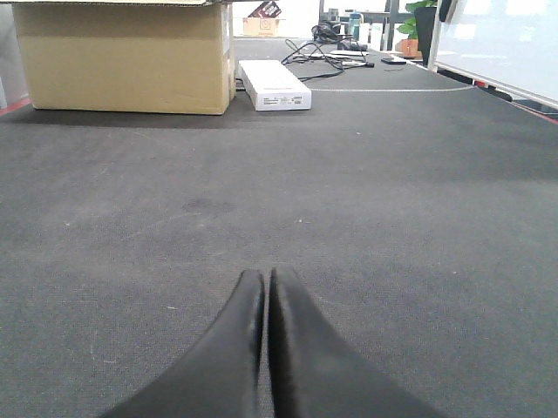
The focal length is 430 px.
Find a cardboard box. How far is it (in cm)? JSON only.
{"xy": [122, 57], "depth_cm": 97.4}
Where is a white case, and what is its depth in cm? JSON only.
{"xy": [275, 85], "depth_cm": 113.8}
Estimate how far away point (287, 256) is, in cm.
46.2
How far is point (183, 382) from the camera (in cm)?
6.5
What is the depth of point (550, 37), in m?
1.063
